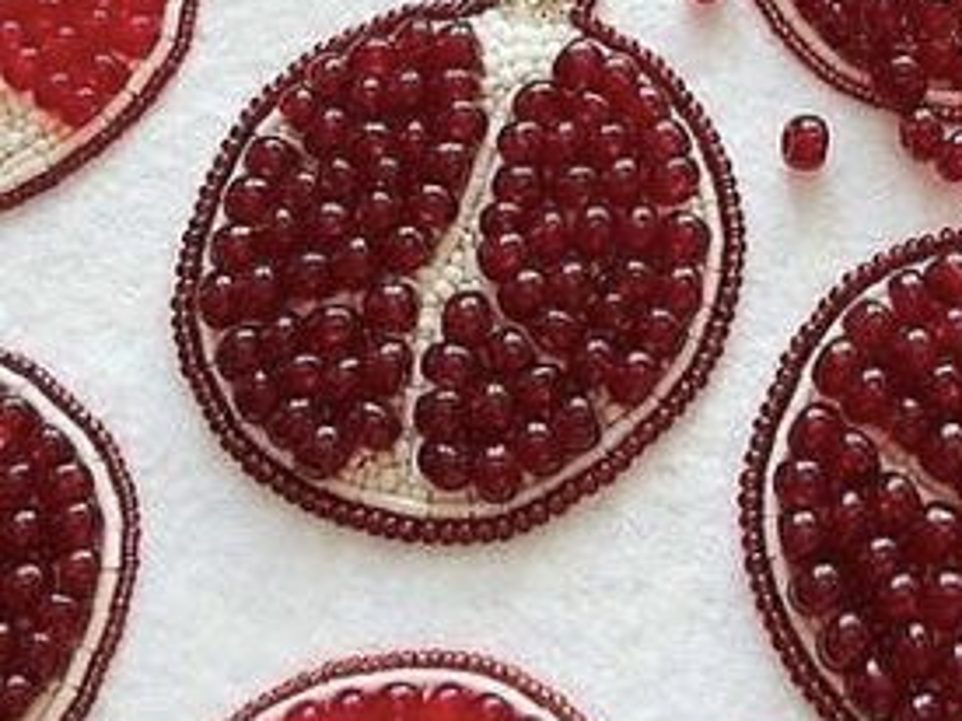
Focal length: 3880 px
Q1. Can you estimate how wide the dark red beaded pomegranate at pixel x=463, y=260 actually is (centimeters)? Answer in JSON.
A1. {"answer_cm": 5.2}

